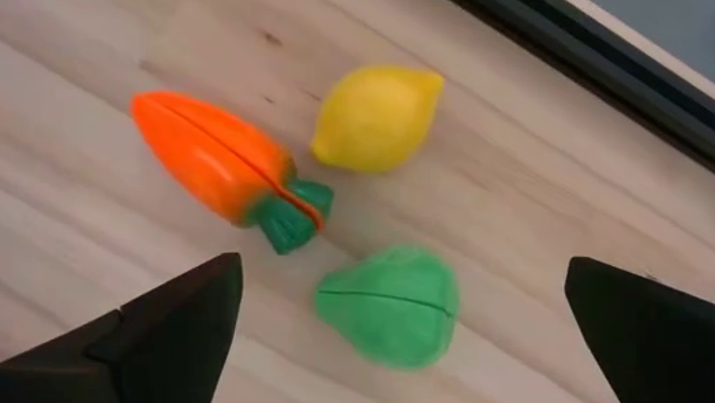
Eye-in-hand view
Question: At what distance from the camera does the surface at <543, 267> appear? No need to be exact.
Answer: 22 cm

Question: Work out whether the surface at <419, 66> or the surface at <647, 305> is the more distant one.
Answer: The surface at <419, 66>

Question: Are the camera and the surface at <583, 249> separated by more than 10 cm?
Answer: Yes

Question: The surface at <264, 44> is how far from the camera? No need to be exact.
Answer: 21 cm

